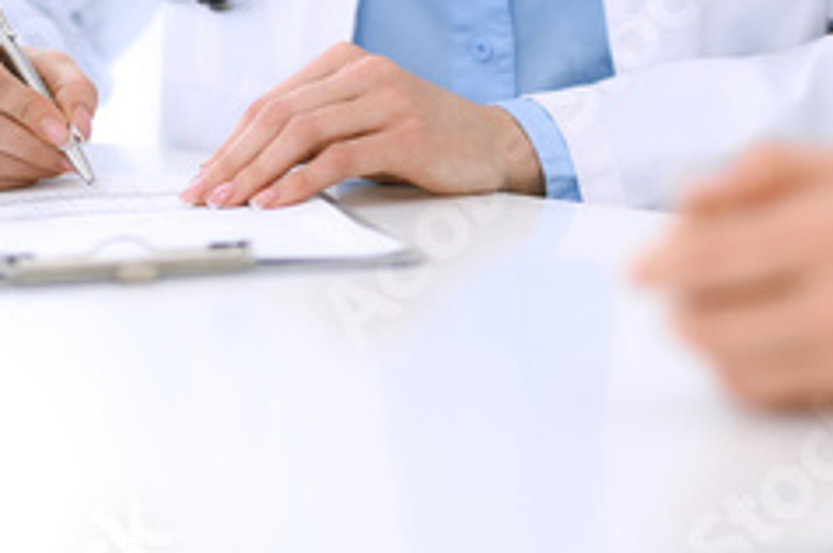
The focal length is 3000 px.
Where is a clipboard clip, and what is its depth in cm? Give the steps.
Pixel: (127, 264)
Edge pixels: (1, 274), (253, 257)
Span in pixels = √((253 - 1)² + (274 - 257)²) = 253 px
Actual span ≈ 10.8 cm
Distance = focal length × actual span / span in pixels = 3000 × 10.8 / 253 = 128.1 cm
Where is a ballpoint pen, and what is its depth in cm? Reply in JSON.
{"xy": [19, 61], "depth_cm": 154.6}
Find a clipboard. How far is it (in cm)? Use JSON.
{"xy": [71, 232], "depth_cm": 137.7}
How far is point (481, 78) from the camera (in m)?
1.749
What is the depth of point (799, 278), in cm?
103.2
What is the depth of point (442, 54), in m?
1.754
